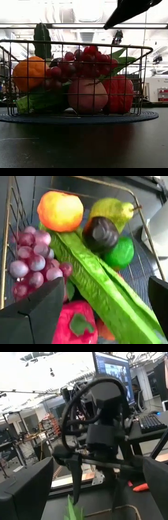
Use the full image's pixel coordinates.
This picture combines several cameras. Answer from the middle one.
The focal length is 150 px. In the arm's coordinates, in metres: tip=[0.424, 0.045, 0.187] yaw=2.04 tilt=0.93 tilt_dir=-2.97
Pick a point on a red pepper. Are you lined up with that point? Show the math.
Red pepper: at (75, 323)
Spot straight below the gripper: (72, 311)
Offset right in the picture ≈ 0.005 m
Offset up in the picture ≈ -0.014 m
Picture right, in the arm's axes = (cos(yaw), sin(yaw)) = (cos(2.04), sin(2.04)) = (-0.452, 0.892)
Picture up, in the arm's axes = (-sin(yaw), cos(yaw)) = (-0.892, -0.452)
Move = offset right · picture right + offset up · picture up = 0.005 · (-0.452, 0.892) + (-0.014) · (-0.892, -0.452) = (0.010, 0.011) m
Goal = tip + move = (0.424, 0.045) + (0.010, 0.011) = (0.434, 0.056) m
Distance to move = √(0.010² + 0.011²) = 0.015 m
Lined up (within 0.02 m)? 0.015 < 0.02, so yes
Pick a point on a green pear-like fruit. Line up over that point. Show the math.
Green pear-like fruit: at (112, 209)
Spot straight below the gripper: (72, 311)
Offset right in the picture ≈ 0.040 m
Offset up in the picture ≈ 0.150 m
Picture right, in the arm's axes = (cos(yaw), sin(yaw)) = (cos(2.04), sin(2.04)) = (-0.452, 0.892)
Picture up, in the arm's axes = (-sin(yaw), cos(yaw)) = (-0.892, -0.452)
Move = offset right · picture right + offset up · picture up = 0.040 · (-0.452, 0.892) + 0.150 · (-0.892, -0.452) = (-0.152, -0.032) m
Goal = tip + move = (0.424, 0.045) + (-0.152, -0.032) = (0.272, 0.013) m
Distance to move = √((-0.152)² + (-0.032)²) = 0.155 m
Lined up before moving (within 0.02 m)? 0.155 ≥ 0.02, so no
